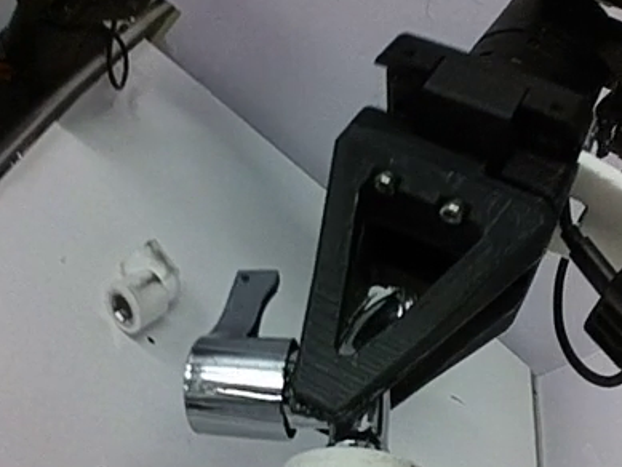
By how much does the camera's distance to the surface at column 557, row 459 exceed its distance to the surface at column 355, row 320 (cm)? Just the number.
55.0
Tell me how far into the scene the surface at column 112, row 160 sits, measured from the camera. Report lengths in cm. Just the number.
44.5
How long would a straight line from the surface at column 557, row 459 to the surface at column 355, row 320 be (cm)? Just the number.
71.7
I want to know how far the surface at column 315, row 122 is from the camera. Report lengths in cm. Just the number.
61.2
